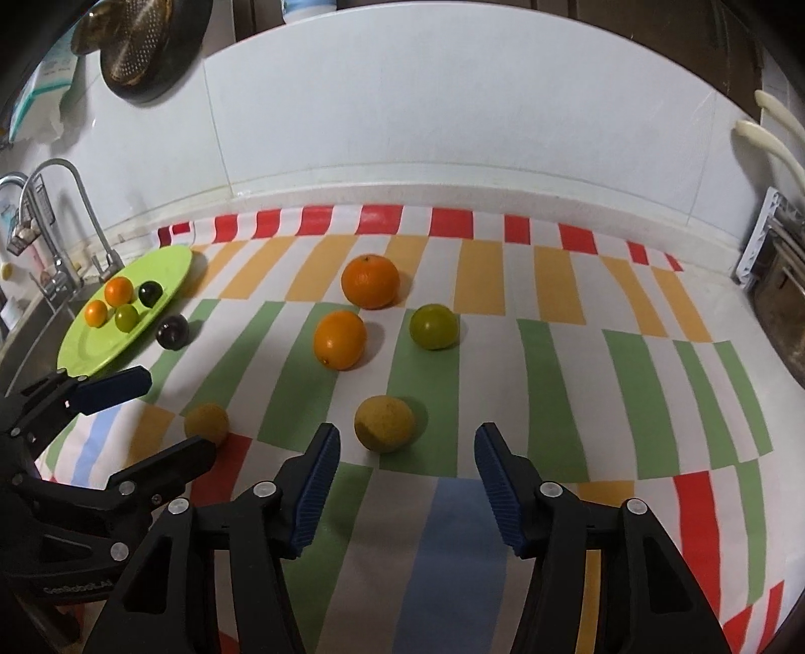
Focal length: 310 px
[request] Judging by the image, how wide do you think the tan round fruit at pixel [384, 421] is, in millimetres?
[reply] The tan round fruit at pixel [384, 421]: about 29 mm.
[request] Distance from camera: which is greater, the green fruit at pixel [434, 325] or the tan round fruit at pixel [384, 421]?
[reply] The green fruit is the farther one.
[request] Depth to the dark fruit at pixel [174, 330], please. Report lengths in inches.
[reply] Looks like 7.6 in.
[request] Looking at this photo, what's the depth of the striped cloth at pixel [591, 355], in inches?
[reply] I'd say 7.2 in.
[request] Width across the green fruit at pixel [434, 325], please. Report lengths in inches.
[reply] Close to 1.2 in.
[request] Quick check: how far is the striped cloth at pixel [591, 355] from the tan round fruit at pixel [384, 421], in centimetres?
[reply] 14.5 cm or so.
